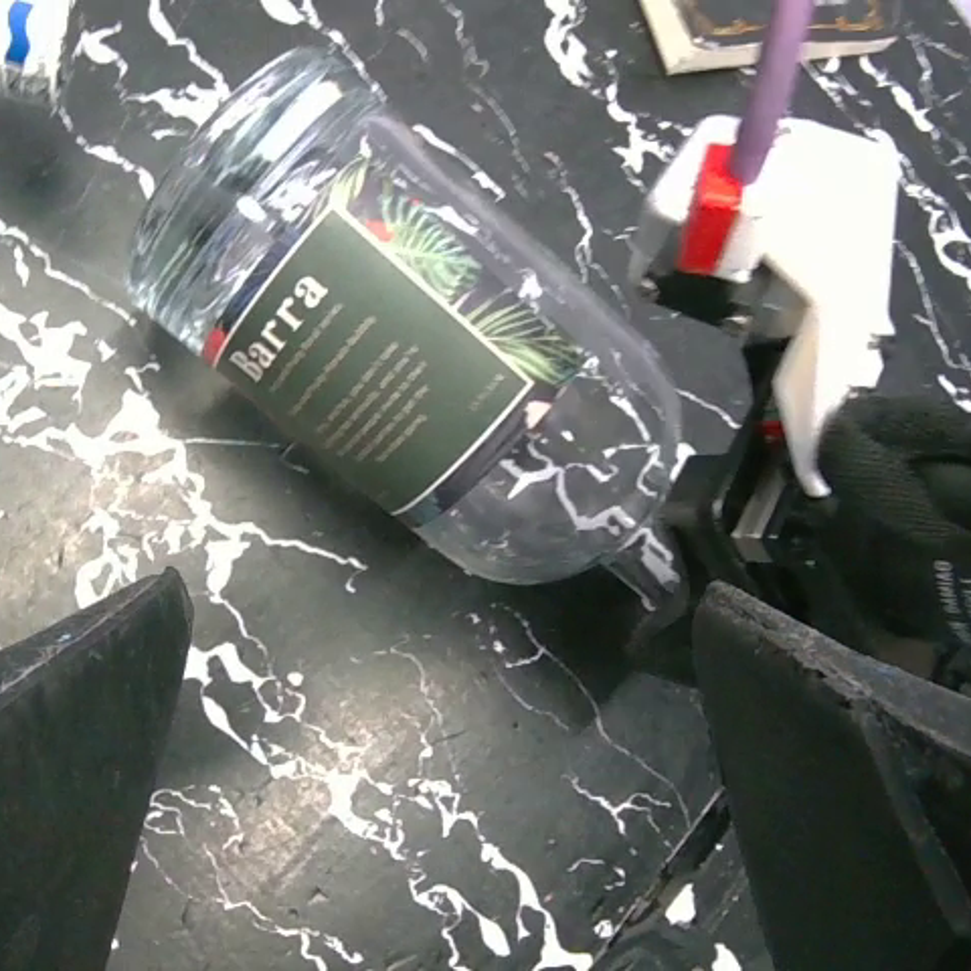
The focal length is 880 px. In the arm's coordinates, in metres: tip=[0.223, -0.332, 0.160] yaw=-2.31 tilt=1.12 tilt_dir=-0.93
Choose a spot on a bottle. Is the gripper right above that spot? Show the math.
Bottle: pixel (383, 312)
Going straight down, the gripper lands at: (269, 637)
Error right in the image ≈ 0.008 m
Error up in the image ≈ 0.076 m
Image right, in the arm's axes = (cos(yaw), sin(yaw)) = (cos(-2.31), sin(-2.31)) = (-0.674, -0.739)
Image up, in the arm's axes = (-sin(yaw), cos(yaw)) = (0.739, -0.674)
Move = error right × image right + error up × image up = 0.008 × (-0.674, -0.739) + 0.076 × (0.739, -0.674) = (0.051, -0.057) m
Goal = tip + move = (0.223, -0.332) + (0.051, -0.057) = (0.274, -0.389) m
Distance to move = √(0.051² + (-0.057)²) = 0.076 m
Lined up (within 0.02 m)? 0.076 ≥ 0.02, so no
